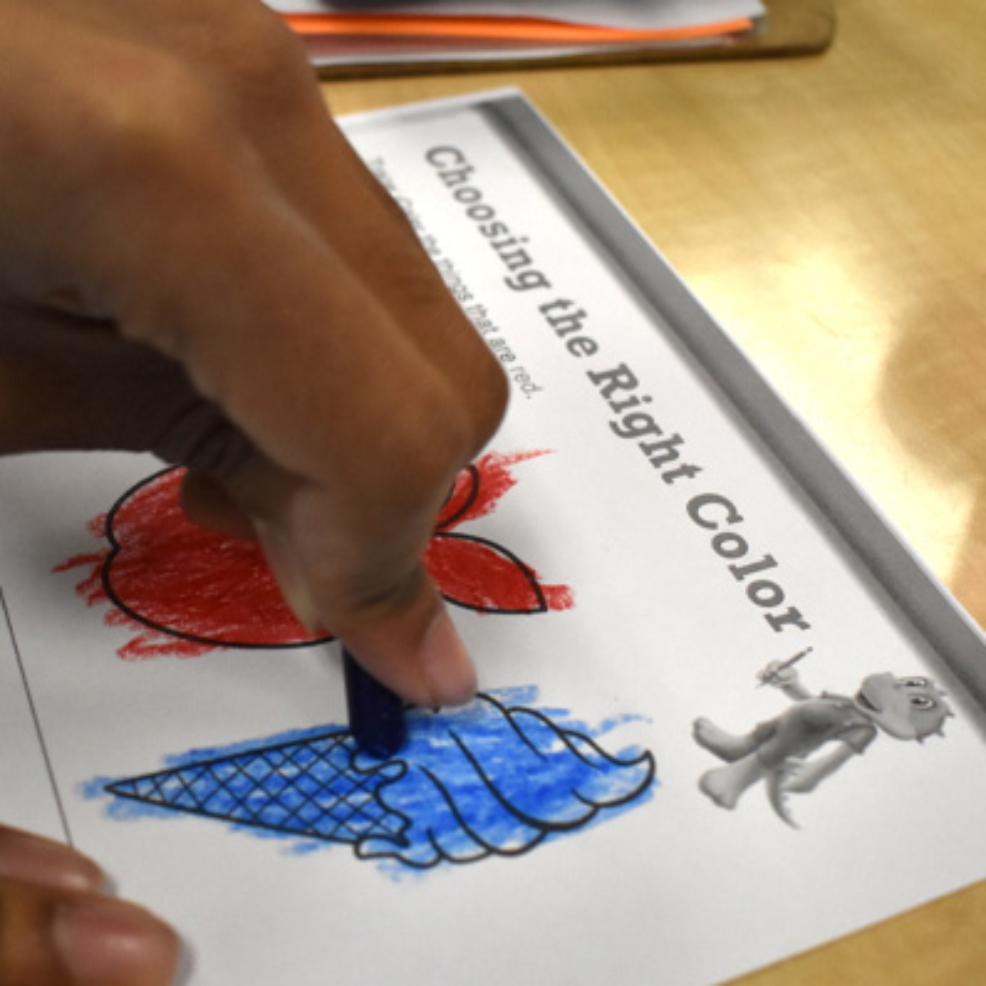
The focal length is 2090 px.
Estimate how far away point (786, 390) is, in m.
0.374
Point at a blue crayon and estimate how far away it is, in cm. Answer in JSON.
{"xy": [372, 712], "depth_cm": 30.6}
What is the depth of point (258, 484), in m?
0.299
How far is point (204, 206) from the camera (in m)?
0.257
